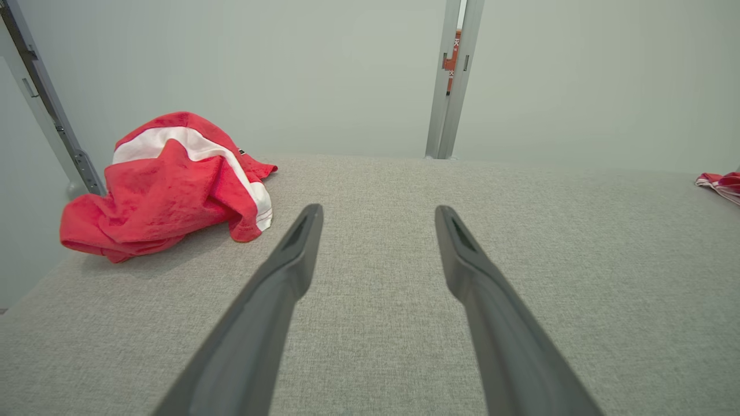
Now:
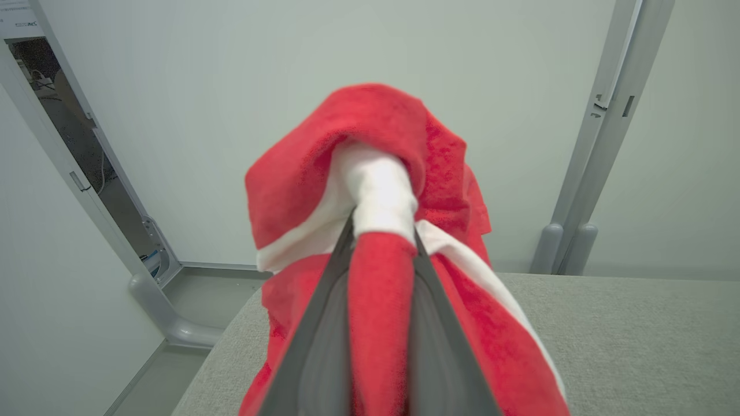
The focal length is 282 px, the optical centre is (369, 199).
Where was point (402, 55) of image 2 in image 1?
[308, 16]
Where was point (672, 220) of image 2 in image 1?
[508, 152]
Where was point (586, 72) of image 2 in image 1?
[435, 36]
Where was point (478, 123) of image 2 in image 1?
[367, 72]
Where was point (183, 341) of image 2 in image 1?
hidden
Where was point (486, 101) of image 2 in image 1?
[371, 55]
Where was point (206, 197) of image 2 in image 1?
hidden
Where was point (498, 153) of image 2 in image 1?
[383, 97]
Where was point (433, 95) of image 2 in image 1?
[333, 48]
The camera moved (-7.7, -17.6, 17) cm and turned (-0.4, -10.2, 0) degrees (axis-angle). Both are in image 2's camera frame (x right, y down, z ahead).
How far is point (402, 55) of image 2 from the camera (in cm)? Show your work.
Same point in image 1: (308, 16)
Lens distortion: small
Corrected for the turn = (308, 16) rotated by (0.4, 10.2, 0) degrees = (359, 17)
Shift in x = 359 - 402 = -43 px
Pixels from centre = 359 - 369 = -10 px
Depth = (focal length * move right - pixels from centre * move ahead) / shift = (282 * (-7.7) - (-10) * 17) / (-43) = (-2171.4 - (-170)) / (-43) = -2001.4 / (-43) = 46.5 cm
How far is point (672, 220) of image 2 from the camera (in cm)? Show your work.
Same point in image 1: (508, 152)
Lens distortion: too large to triangulate
Depth: about 52.2 cm
